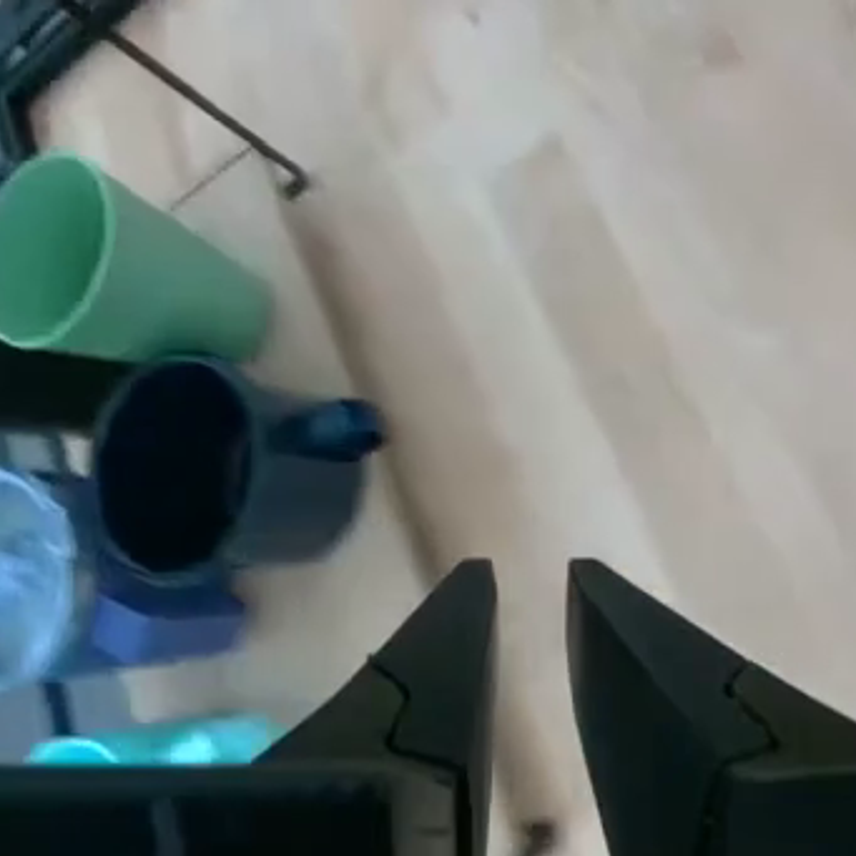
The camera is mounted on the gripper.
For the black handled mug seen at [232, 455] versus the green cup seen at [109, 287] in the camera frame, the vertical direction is down.
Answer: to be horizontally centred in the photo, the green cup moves right.
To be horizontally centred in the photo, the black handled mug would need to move right.
